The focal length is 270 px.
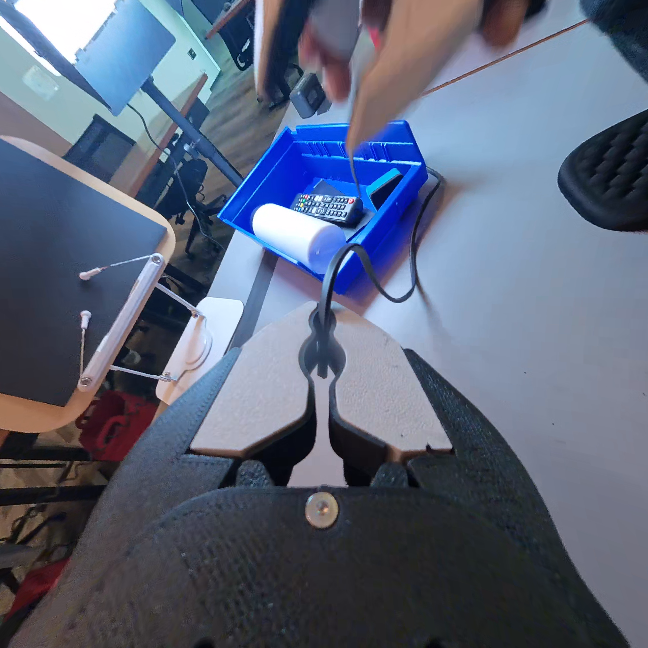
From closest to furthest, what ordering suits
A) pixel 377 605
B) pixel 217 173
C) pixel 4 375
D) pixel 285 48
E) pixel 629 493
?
pixel 377 605
pixel 285 48
pixel 629 493
pixel 4 375
pixel 217 173

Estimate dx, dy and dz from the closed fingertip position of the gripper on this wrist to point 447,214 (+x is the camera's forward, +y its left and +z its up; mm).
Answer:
(219, -165, 137)

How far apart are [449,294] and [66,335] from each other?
0.492 meters

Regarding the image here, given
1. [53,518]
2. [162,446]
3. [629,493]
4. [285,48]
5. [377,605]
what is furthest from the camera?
[53,518]

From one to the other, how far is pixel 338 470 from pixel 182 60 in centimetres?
666.5

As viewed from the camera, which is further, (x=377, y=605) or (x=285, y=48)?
(x=285, y=48)

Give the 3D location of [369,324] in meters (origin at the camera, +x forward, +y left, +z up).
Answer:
(0.109, -0.018, 0.000)

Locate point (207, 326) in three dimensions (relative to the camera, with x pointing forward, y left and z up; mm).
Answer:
(553, 237, -6)

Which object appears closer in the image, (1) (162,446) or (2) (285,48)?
(1) (162,446)

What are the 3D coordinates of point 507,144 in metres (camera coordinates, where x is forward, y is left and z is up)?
(0.357, -0.241, 0.236)

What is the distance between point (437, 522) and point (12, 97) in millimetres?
5395

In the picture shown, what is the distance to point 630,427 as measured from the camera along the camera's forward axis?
0.658 ft

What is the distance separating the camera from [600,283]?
0.245 metres

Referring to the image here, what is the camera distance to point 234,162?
2.956m

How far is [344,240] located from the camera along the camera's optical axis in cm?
40.7

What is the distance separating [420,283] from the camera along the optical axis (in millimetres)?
342

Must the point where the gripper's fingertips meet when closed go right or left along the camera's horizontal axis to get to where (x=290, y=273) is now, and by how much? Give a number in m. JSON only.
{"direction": "left", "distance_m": 0.060}

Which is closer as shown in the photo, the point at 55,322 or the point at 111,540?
the point at 111,540

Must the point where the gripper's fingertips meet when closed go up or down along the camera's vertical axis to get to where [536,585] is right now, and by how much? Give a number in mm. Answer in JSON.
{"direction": "down", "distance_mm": 49}

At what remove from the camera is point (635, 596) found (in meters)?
0.170

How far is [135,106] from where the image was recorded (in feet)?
13.087

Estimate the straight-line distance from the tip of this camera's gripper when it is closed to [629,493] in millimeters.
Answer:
251

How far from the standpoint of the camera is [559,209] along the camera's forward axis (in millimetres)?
290

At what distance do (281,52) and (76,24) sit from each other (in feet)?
1.911

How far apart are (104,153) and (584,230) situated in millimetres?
2794

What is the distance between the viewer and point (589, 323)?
238mm

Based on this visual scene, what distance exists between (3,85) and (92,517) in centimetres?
538.4
